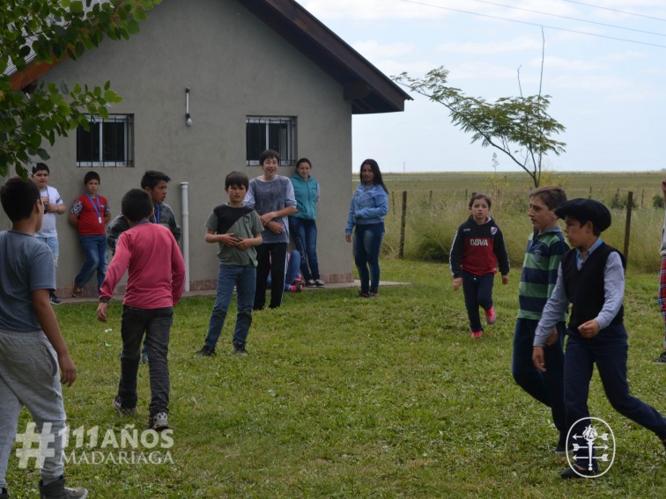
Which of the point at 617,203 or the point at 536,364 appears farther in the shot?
the point at 617,203

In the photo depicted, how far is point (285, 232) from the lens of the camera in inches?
461

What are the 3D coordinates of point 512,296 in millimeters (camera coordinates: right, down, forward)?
(2711, 706, 14832)

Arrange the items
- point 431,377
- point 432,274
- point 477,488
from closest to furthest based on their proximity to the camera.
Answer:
point 477,488
point 431,377
point 432,274

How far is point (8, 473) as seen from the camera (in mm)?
5884

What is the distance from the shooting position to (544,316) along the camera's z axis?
19.4 feet

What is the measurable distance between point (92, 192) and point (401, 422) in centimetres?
791

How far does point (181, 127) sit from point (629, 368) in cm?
792

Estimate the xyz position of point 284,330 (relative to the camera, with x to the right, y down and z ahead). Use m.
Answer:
(-0.55, 0.93, 11.27)

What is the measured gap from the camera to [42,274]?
5022 mm

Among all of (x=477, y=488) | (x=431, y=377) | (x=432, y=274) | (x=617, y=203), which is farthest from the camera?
(x=617, y=203)

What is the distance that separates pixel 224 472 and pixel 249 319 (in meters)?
3.79

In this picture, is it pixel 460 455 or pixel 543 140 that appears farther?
pixel 543 140

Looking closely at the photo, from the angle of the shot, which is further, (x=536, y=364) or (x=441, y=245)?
(x=441, y=245)

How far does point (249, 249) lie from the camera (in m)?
9.54

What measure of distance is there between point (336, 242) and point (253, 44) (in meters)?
3.44

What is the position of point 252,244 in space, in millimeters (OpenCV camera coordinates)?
(-772, -51, 9410)

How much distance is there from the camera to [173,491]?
5.57 meters

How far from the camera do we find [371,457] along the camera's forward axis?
20.3 feet

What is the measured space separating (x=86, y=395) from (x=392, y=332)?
14.2 feet

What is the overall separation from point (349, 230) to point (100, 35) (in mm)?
8500

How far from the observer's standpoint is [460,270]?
1060cm

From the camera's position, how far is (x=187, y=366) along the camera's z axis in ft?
29.9
